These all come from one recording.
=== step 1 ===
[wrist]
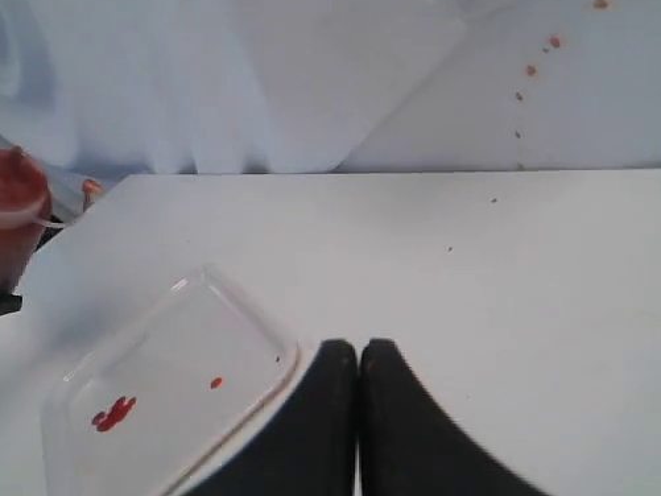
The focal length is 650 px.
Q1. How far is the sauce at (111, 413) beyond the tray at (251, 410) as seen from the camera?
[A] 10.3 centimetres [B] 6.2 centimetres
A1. A

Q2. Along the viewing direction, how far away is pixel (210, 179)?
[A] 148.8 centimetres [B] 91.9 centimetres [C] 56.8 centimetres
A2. B

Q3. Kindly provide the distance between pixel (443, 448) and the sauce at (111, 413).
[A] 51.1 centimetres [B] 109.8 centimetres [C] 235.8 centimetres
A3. A

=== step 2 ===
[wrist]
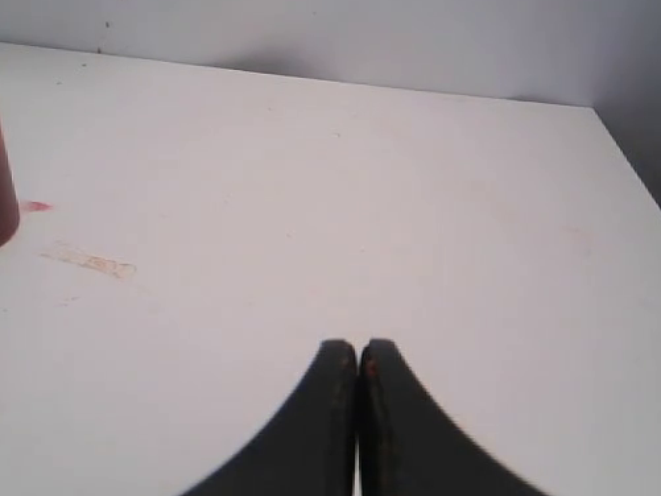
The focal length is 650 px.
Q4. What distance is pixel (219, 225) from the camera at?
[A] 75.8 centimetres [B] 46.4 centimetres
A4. B

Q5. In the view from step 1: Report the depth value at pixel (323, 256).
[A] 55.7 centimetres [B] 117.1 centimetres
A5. A

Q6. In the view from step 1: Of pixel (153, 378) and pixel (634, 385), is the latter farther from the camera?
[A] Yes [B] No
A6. B

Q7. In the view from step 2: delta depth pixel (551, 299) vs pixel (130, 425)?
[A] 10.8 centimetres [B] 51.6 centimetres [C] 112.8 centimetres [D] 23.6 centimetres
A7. A

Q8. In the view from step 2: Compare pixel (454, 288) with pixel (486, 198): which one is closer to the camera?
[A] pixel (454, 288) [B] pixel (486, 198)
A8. A

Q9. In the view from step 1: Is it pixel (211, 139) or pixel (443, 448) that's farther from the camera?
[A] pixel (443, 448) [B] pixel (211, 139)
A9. B

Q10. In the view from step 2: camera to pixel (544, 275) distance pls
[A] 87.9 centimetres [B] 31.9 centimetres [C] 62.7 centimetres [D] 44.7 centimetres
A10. D

